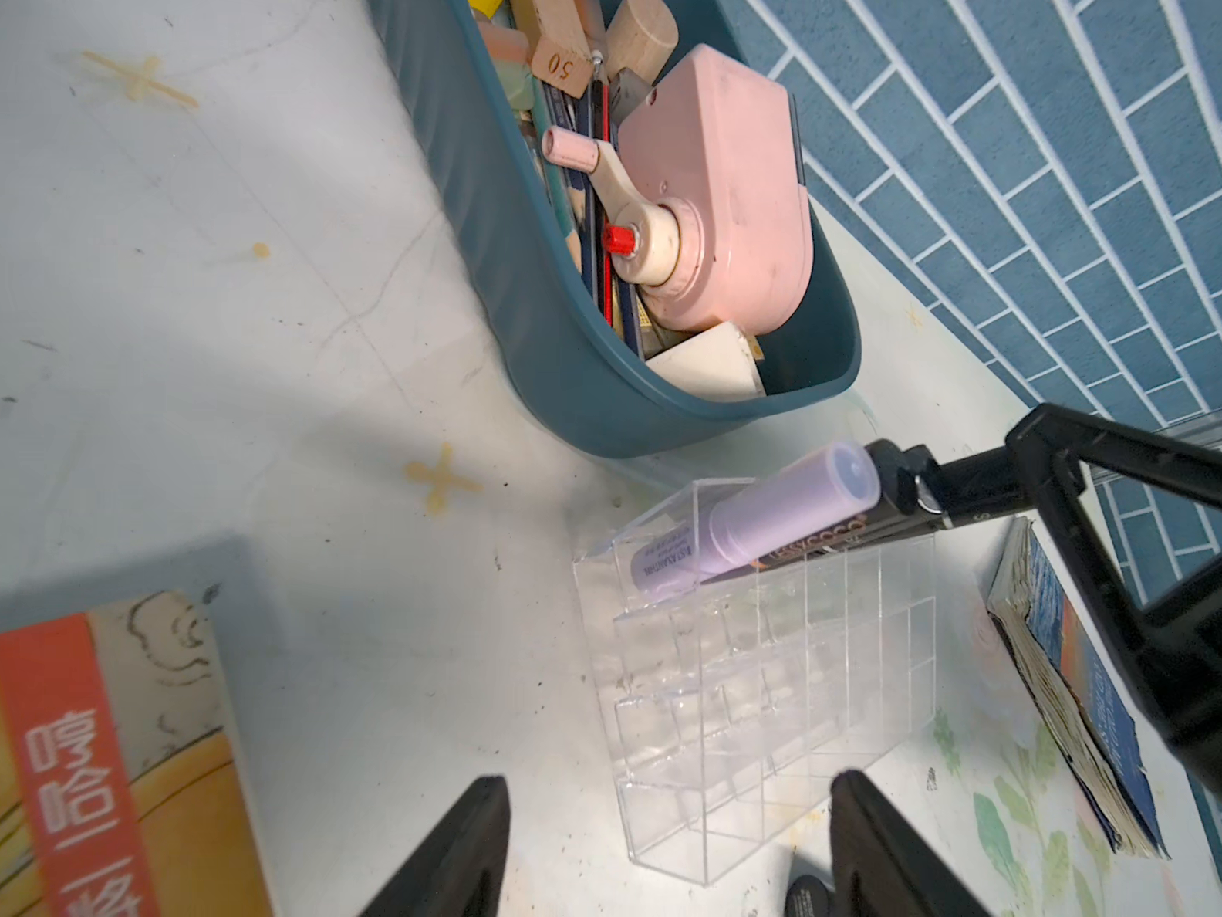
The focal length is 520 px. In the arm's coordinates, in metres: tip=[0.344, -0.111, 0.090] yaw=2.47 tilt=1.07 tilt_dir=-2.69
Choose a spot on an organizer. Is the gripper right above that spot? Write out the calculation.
Organizer: pixel (765, 680)
Going straight down, the gripper lands at: (503, 771)
Offset right in the image: about 0.111 m
Offset up in the image: about 0.029 m
Image right, in the arm's axes = (cos(yaw), sin(yaw)) = (cos(2.47), sin(2.47)) = (-0.783, 0.622)
Image up, in the arm's axes = (-sin(yaw), cos(yaw)) = (-0.622, -0.783)
Move = offset right * image right + offset up * image up = 0.111 * (-0.783, 0.622) + 0.029 * (-0.622, -0.783) = (-0.105, 0.046) m
Target = tip + move = (0.344, -0.111) + (-0.105, 0.046) = (0.239, -0.065) m
Distance to move = sqrt((-0.105)^2 + 0.046^2) = 0.115 m
Lined up (within 0.02 m)? 0.115 >= 0.02, so no
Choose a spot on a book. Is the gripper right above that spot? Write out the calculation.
Book: pixel (1079, 702)
Going straight down, the gripper lands at: (503, 771)
Offset right in the image: about 0.401 m
Offset up in the image: about 0.032 m
Image right, in the arm's axes = (cos(yaw), sin(yaw)) = (cos(2.47), sin(2.47)) = (-0.783, 0.622)
Image up, in the arm's axes = (-sin(yaw), cos(yaw)) = (-0.622, -0.783)
Move = offset right * image right + offset up * image up = 0.401 * (-0.783, 0.622) + 0.032 * (-0.622, -0.783) = (-0.334, 0.224) m
Target = tip + move = (0.344, -0.111) + (-0.334, 0.224) = (0.010, 0.113) m
Distance to move = sqrt((-0.334)^2 + 0.224^2) = 0.402 m
Lined up (within 0.02 m)? 0.402 >= 0.02, so no
